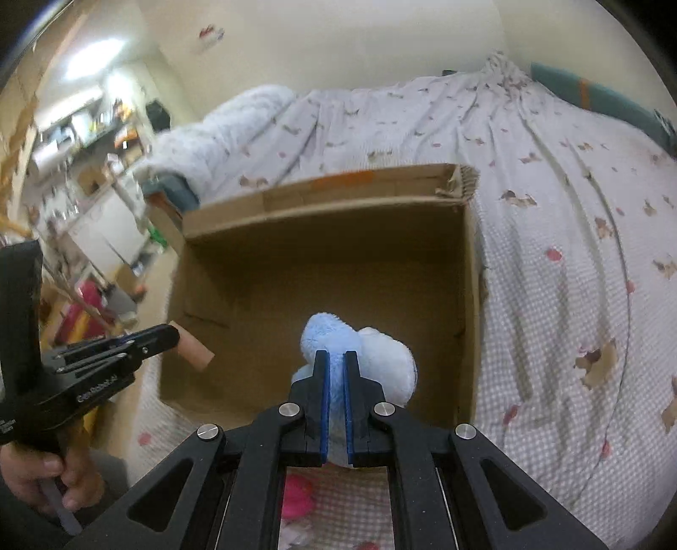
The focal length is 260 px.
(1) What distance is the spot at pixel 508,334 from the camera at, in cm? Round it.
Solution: 23 centimetres
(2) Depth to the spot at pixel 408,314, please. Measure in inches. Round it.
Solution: 10 inches
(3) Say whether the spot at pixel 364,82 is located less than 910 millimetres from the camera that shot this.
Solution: no
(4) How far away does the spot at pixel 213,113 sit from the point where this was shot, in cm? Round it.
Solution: 95 centimetres
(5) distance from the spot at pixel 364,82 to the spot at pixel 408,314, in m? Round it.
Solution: 1.62 metres
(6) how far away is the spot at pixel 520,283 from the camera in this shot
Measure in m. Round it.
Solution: 0.24 metres
